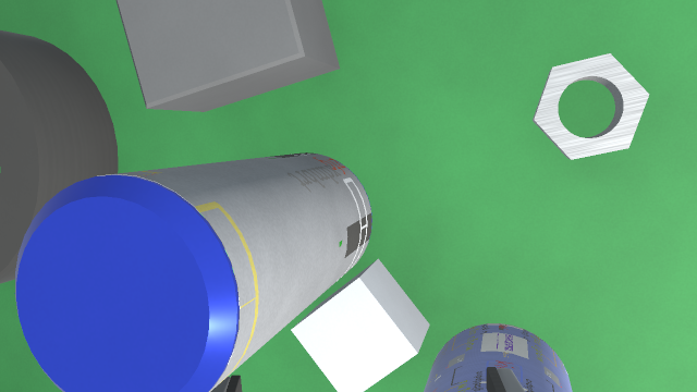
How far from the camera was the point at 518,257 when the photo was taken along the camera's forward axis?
0.237 m

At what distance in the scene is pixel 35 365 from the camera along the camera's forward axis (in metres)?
0.298

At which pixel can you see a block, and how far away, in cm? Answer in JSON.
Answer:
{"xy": [363, 330], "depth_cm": 22.0}

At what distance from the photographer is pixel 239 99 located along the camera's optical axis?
0.832 ft

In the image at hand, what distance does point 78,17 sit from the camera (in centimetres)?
27.3

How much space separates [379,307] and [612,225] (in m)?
0.090

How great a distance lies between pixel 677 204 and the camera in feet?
0.725

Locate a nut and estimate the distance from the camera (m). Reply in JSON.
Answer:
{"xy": [621, 93], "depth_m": 0.206}

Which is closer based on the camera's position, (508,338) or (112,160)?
(508,338)

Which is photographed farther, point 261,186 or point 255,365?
point 255,365

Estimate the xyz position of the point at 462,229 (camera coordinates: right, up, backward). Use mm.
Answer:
(44, -13, -241)

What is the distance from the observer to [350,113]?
0.247 m

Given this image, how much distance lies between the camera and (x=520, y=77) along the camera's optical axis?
230 millimetres

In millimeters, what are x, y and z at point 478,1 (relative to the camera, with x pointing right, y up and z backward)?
(48, 72, -231)

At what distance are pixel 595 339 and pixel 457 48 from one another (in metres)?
0.120

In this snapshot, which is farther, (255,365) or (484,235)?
(255,365)

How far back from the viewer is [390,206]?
0.811 feet

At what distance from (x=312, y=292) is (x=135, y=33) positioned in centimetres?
11.2

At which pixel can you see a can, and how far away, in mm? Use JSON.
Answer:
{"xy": [183, 268], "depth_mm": 122}

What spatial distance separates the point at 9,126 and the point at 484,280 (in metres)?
0.188
